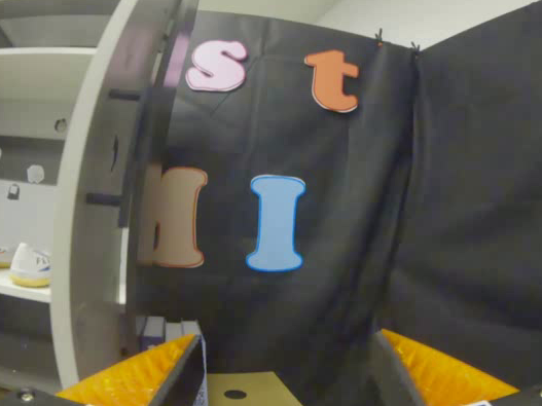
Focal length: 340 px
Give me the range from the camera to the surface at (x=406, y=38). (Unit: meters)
1.236 m
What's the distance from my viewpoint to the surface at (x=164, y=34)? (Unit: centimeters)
45.4 cm
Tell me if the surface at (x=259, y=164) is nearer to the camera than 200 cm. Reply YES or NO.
YES
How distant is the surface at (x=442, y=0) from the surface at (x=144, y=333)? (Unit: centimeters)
167.2 cm
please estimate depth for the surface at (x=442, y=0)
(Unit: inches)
40.6 in
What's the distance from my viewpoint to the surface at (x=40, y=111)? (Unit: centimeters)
64.3 cm
